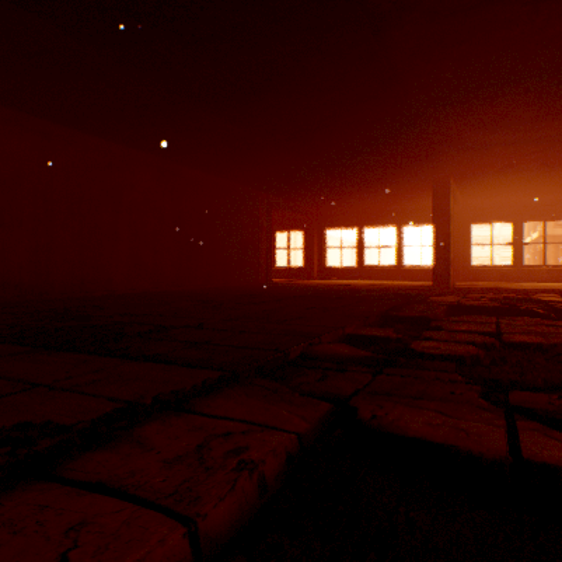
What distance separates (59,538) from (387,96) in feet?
19.6

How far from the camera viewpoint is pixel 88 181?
23.3ft

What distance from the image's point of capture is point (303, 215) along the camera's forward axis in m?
16.0

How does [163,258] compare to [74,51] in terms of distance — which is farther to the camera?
[163,258]

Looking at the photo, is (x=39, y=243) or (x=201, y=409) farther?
(x=39, y=243)

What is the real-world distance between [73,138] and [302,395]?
21.7 feet

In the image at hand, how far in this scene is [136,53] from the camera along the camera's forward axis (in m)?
4.41

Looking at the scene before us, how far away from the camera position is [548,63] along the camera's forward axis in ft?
16.6

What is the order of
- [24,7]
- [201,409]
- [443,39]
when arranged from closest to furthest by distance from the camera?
[201,409] → [24,7] → [443,39]

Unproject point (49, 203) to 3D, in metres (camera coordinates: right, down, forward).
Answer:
(-3.49, -1.16, 6.44)

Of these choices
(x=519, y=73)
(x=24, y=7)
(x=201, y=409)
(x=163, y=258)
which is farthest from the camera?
(x=163, y=258)

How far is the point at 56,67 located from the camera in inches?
183

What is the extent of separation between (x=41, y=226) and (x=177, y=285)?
3.41 metres

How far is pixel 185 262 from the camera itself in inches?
378

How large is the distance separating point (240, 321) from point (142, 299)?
3.12 metres

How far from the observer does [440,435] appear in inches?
53.6

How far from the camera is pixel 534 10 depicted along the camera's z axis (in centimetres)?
405

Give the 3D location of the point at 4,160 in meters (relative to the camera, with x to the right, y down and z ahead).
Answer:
(-3.77, -1.64, 5.77)

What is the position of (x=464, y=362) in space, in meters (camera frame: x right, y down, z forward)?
(1.07, 0.48, 2.76)

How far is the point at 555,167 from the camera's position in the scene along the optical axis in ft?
33.5

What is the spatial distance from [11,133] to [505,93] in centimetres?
654

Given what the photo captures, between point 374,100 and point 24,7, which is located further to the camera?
point 374,100

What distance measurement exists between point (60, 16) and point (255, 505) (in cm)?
426
